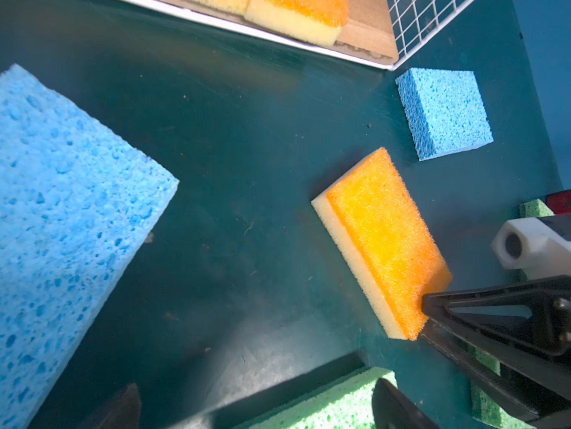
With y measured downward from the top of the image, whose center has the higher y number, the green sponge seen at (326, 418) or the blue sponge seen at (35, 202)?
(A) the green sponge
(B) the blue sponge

A

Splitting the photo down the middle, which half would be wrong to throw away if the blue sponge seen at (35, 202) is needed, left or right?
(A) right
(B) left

B

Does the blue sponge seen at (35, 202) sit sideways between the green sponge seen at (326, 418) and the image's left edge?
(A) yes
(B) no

A

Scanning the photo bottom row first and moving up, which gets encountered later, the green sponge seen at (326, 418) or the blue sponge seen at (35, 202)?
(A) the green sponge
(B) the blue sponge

B

